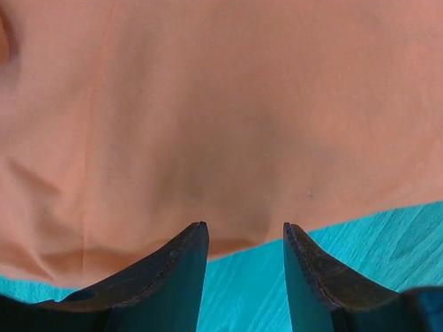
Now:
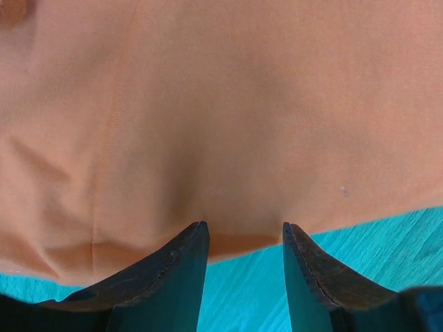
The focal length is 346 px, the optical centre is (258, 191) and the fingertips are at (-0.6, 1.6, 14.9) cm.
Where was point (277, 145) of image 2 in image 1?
[241, 155]
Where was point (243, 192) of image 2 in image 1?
[216, 200]
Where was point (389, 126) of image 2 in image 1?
[344, 134]
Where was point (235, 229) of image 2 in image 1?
[213, 233]
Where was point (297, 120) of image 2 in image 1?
[257, 132]
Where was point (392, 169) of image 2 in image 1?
[352, 173]
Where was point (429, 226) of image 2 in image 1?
[400, 226]
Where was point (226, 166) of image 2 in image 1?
[198, 176]
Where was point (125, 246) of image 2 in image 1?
[114, 252]
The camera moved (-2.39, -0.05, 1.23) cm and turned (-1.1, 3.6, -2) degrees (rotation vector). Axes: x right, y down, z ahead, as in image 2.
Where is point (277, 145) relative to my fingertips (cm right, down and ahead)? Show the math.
Match in image 1: (241, 155)
Lens distortion: small
Corrected for the turn = (241, 155) rotated by (1.1, -3.6, 2) degrees = (220, 147)
Shift in x = 220 - 277 = -57 px
Pixels from centre = 220 - 258 = -38 px
Depth = (focal length * move right - pixels from centre * move ahead) / shift = (346 * (-2.39) - (-38) * 1.23) / (-57) = (-826.94 - (-46.74)) / (-57) = -780.2 / (-57) = 13.7 cm
Right of the camera = (x - centre x) * depth / focal length = (277 - 258) * 13.7 / 346 = 0.8 cm
Down from the camera = (y - centre y) * depth / focal length = (145 - 191) * 13.7 / 346 = -1.8 cm
Offset = (right, down, depth) - fingertips = (0.8, -1.8, 13.7) - (-0.6, 1.6, 14.9) = (1.4, -3.4, -1.2) cm
Between the fingers? no
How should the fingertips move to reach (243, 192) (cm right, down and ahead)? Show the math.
Match in image 1: (216, 200)
Lens distortion: small
Corrected for the turn = (216, 200) rotated by (1.1, -3.6, 2) degrees = (194, 192)
Shift in x = 194 - 243 = -49 px
Pixels from centre = 194 - 258 = -64 px
Depth = (focal length * move right - pixels from centre * move ahead) / shift = (346 * (-2.39) - (-64) * 1.23) / (-49) = (-826.94 - (-78.72)) / (-49) = -748.22 / (-49) = 15.3 cm
Right of the camera = (x - centre x) * depth / focal length = (243 - 258) * 15.3 / 346 = -0.7 cm
Down from the camera = (y - centre y) * depth / focal length = (192 - 191) * 15.3 / 346 = 0.0 cm
Offset = (right, down, depth) - fingertips = (-0.7, 0.0, 15.3) - (-0.6, 1.6, 14.9) = (-0.1, -1.6, 0.4) cm
Between the fingers? maybe
